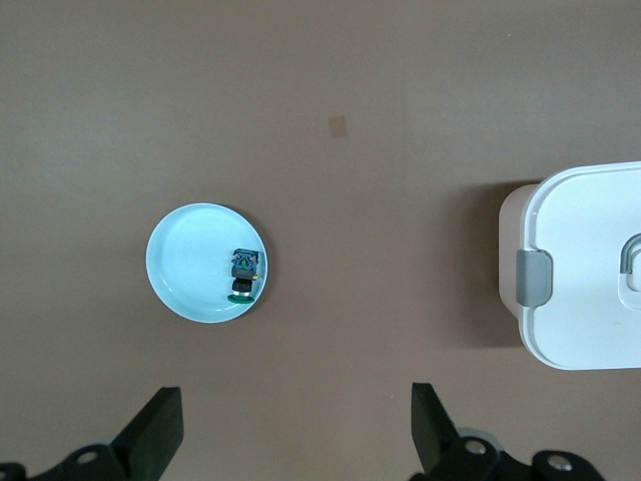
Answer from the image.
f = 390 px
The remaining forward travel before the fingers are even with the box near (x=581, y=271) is 267 mm.
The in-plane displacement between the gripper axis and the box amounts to 297 mm to the right and 10 mm up.
